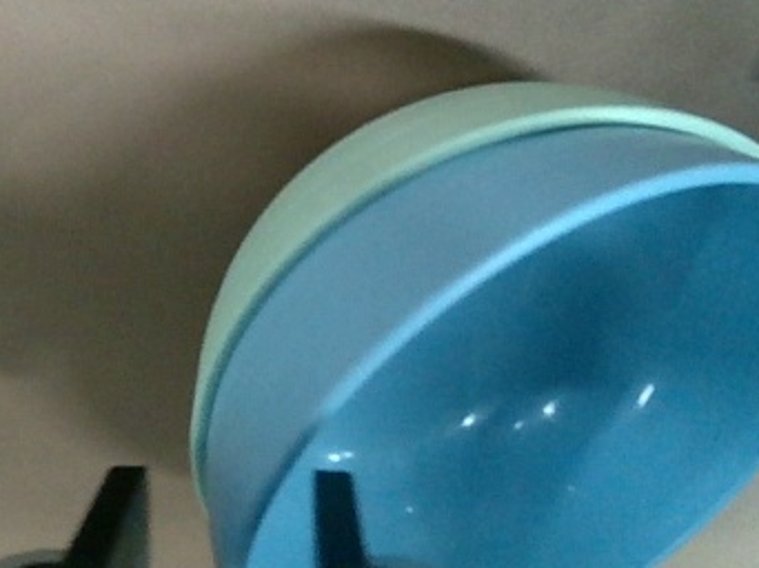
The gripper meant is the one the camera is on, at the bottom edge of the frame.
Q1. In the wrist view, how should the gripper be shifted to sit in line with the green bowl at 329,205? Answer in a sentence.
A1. You'd go 18 mm right and 67 mm up.

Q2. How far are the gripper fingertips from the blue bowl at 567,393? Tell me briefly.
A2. Roughly 101 mm.

